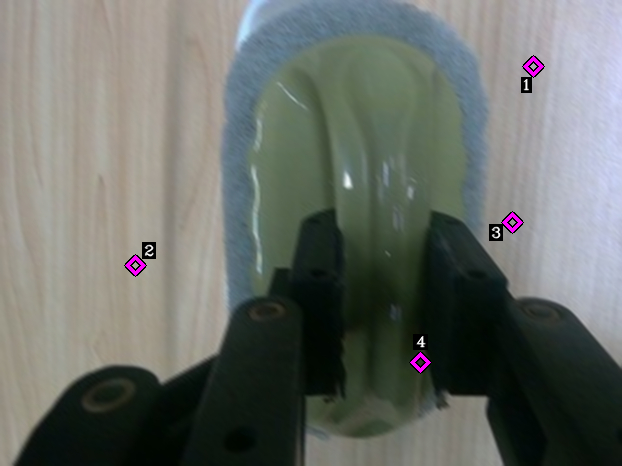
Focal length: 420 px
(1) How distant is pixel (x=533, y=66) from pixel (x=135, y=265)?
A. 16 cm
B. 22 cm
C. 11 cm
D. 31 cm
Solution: B.
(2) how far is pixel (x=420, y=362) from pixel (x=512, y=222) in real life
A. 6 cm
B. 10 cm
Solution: B.
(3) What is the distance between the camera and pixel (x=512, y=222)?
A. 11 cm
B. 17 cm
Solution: B.
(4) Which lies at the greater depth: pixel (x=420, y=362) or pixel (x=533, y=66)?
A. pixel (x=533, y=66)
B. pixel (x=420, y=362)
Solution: A.
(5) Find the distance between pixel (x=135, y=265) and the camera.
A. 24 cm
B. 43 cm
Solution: A.
